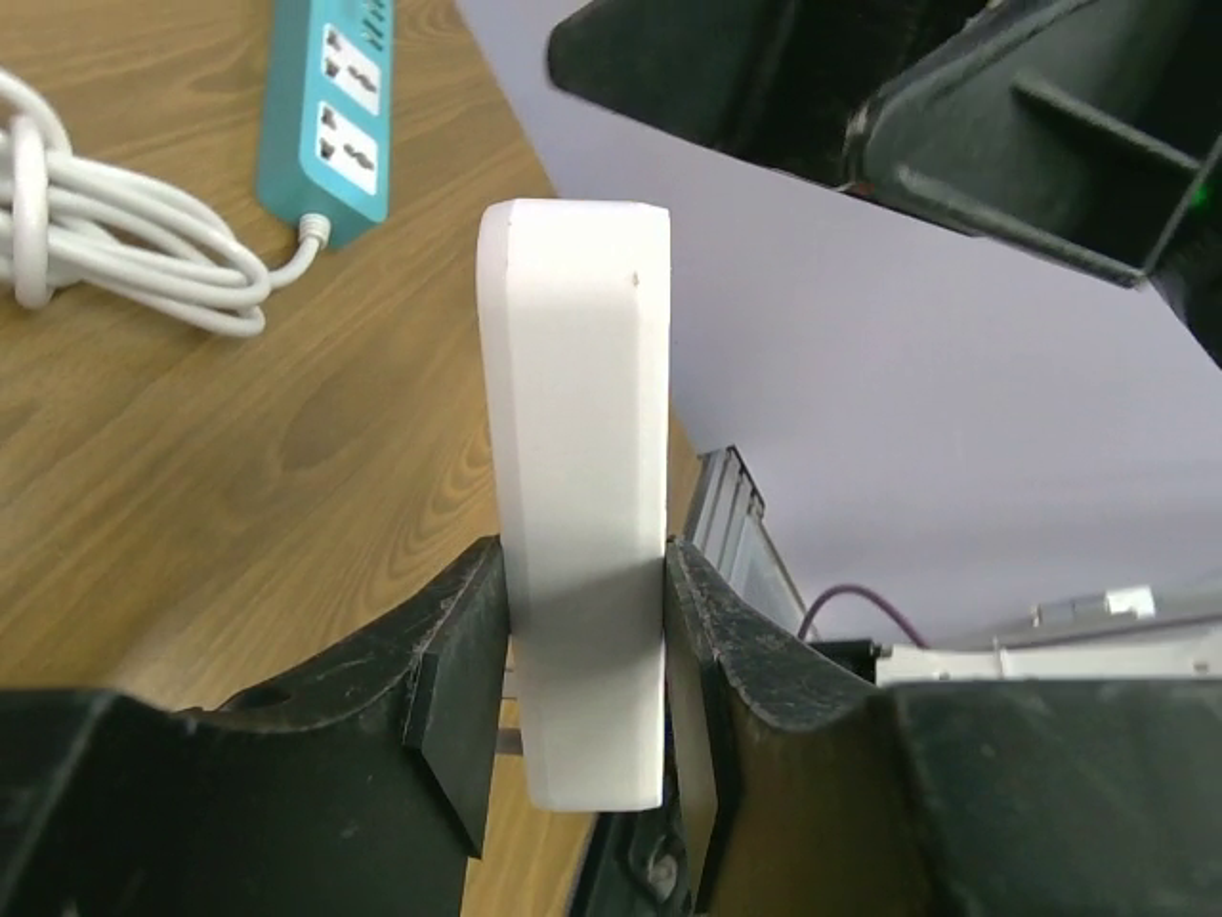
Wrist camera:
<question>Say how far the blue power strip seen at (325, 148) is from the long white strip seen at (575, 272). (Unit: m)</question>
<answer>Close to 0.277 meters.</answer>
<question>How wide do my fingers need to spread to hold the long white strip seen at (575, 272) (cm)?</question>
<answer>I'd estimate 2.8 centimeters.</answer>
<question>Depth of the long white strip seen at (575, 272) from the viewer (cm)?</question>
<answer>The long white strip seen at (575, 272) sits about 11.1 centimeters away.</answer>
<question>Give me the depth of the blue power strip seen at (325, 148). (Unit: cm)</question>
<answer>Somewhere near 33.1 centimeters.</answer>
